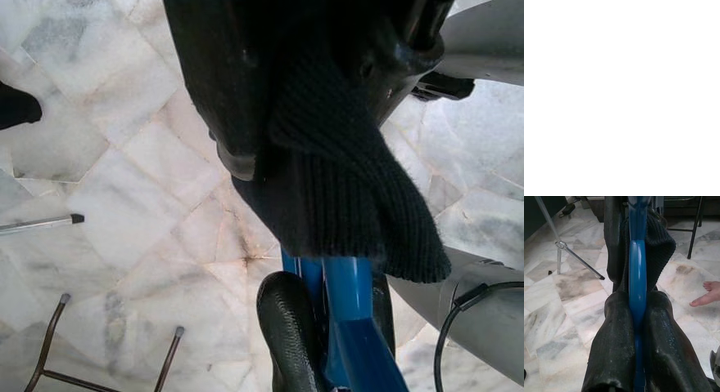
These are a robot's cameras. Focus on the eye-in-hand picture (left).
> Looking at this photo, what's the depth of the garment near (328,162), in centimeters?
roughly 5.8 centimeters
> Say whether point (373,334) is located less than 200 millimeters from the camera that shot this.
yes
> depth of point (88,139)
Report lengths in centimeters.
roughly 87.2 centimeters
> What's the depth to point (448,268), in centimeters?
roughly 6.8 centimeters
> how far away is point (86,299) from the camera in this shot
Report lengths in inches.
roughly 41.5 inches
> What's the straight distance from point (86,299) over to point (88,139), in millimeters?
roughly 526 millimeters
